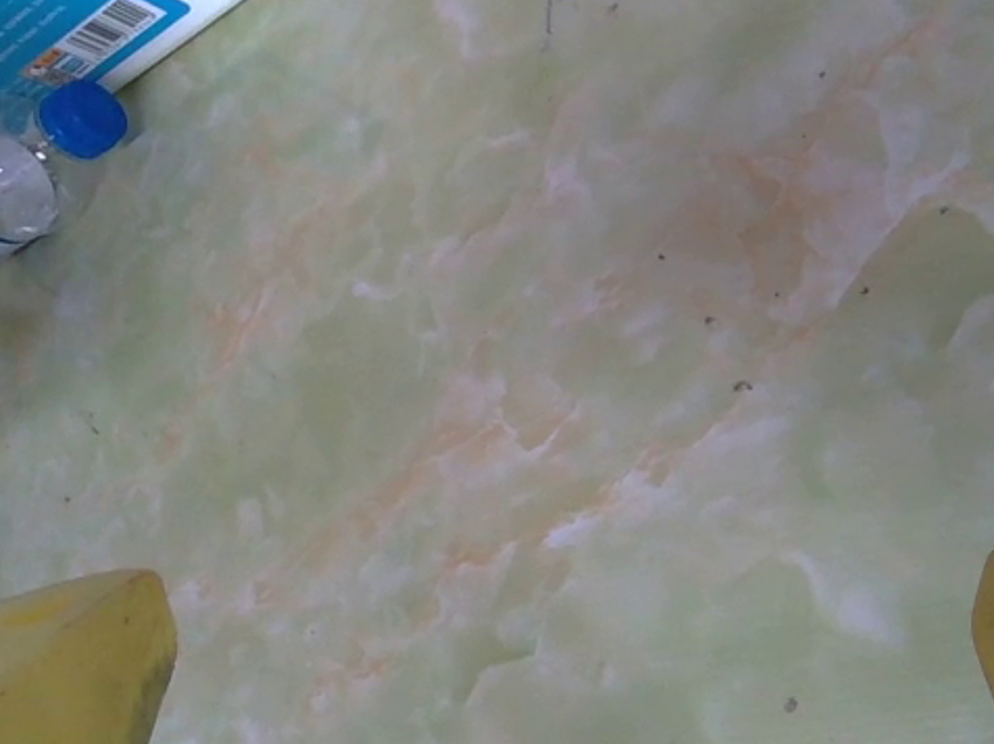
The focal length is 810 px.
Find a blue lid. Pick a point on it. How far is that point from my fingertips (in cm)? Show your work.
Where the fingertips would meet: pixel (571, 600), depth ≈ 9.3 cm
Blue lid: pixel (84, 119), depth ≈ 33.7 cm
Ahead = object depth - fingertip depth = 33.7 - 9.3 = 24.4 cm
Right of the fingertips ≈ -19.9 cm
Down from the fingertips ≈ -10.5 cm
Straight-line distance = √(ahead² + right² + down²) = √(24.4² + (-19.9)² + (-10.5)²) = 33.2 cm
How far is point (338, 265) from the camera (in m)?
0.282
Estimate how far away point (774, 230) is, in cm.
20.6
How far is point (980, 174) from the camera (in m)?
0.185
